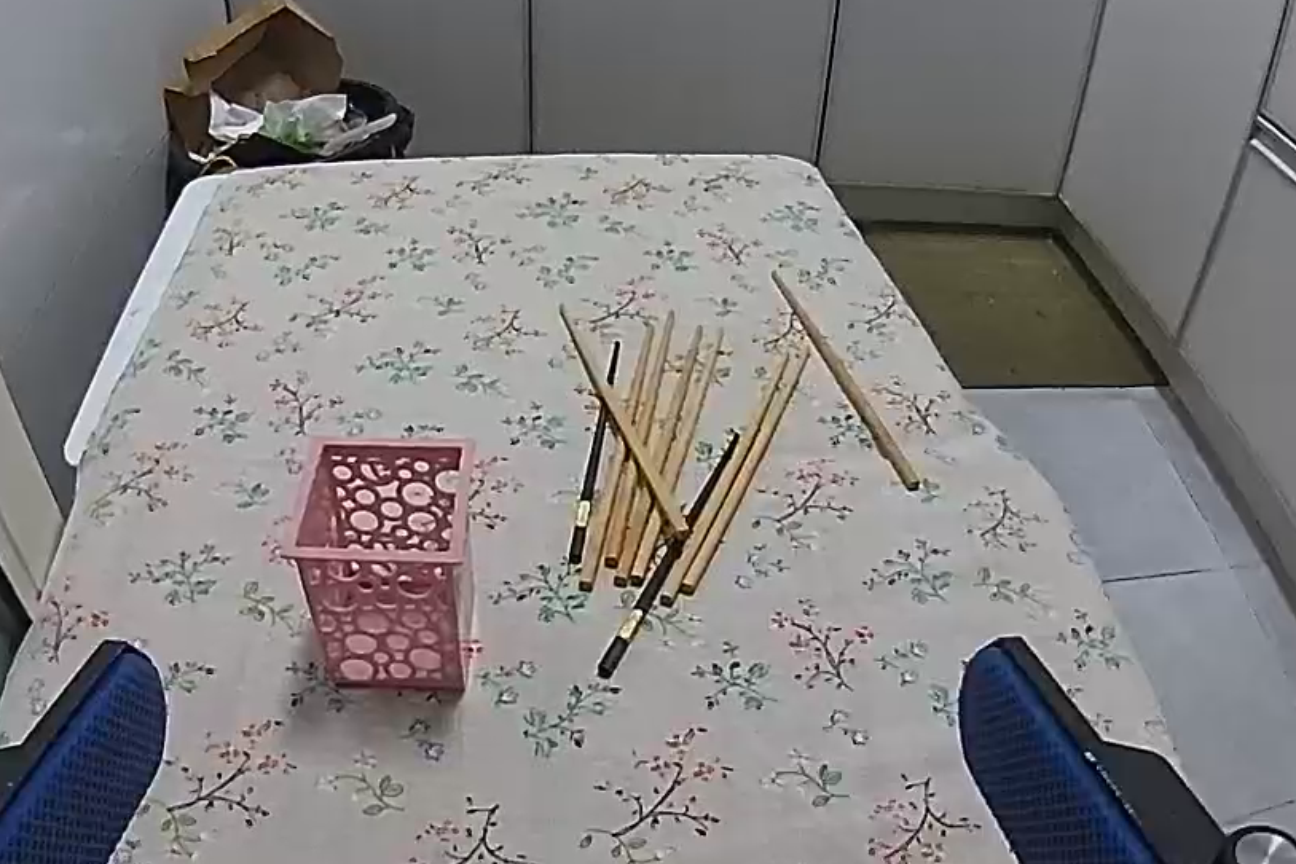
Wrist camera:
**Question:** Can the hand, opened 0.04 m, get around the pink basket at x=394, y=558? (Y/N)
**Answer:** N

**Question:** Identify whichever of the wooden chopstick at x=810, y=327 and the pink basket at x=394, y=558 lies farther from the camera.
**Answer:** wooden chopstick

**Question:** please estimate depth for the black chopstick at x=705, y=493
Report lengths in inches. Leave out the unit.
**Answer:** 22.5

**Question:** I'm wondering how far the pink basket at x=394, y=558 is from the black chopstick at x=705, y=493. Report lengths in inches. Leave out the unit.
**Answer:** 9.0

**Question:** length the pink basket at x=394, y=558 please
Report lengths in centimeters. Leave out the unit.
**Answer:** 12.1

